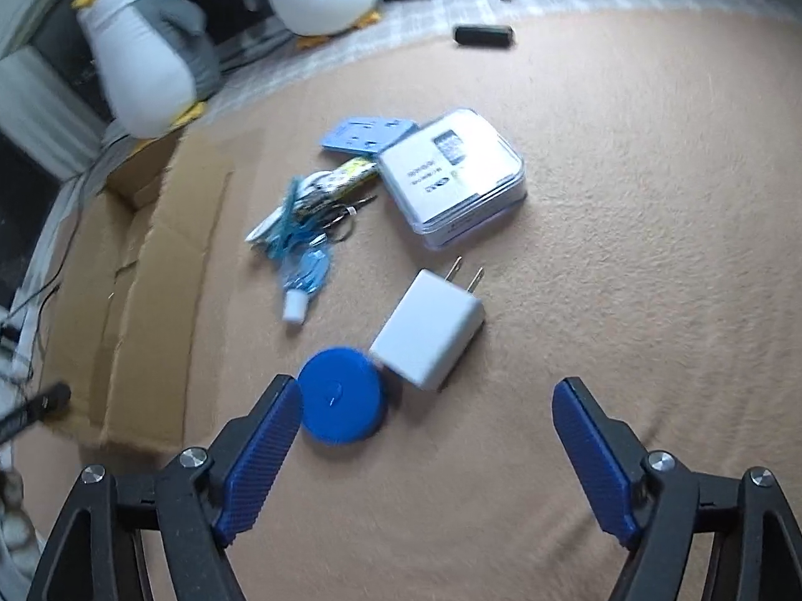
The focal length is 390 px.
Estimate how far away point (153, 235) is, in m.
0.21
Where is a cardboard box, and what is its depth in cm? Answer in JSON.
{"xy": [141, 293], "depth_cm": 19.6}
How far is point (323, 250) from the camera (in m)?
0.23
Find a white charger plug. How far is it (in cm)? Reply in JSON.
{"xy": [429, 330], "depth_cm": 17.1}
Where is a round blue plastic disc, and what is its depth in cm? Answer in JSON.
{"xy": [338, 381], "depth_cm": 18.4}
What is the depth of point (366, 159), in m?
0.24
